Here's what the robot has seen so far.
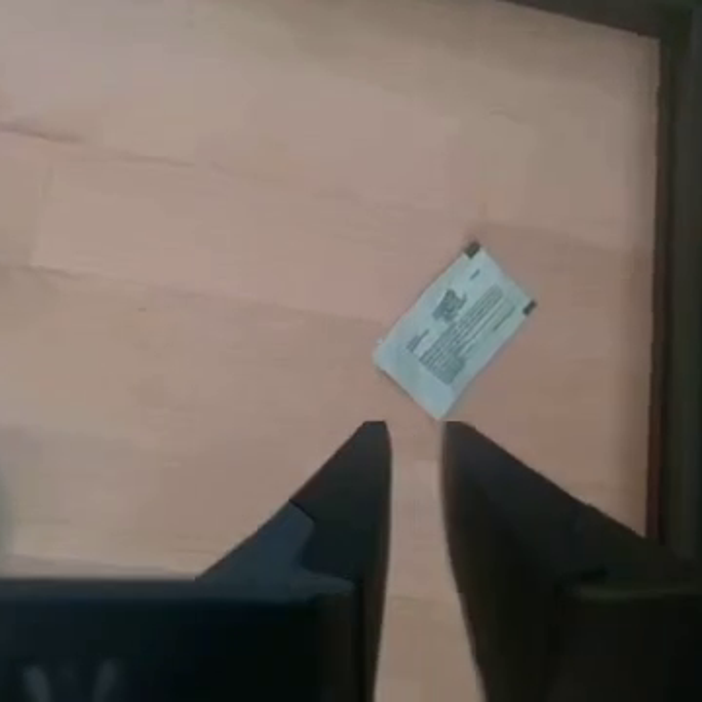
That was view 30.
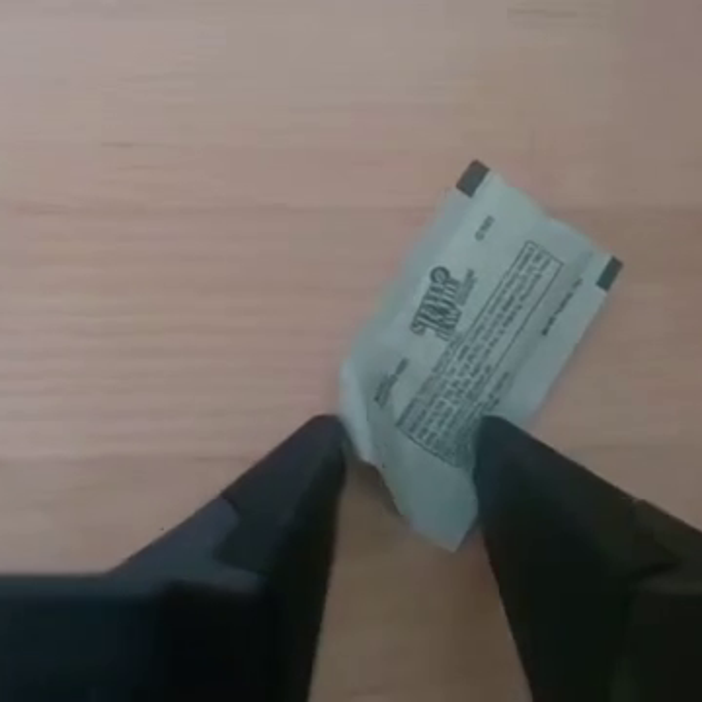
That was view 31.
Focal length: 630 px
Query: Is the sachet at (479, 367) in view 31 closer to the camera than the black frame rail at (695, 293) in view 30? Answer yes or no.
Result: Yes.
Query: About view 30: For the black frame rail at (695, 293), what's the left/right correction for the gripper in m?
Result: Right by 0.126 meters.
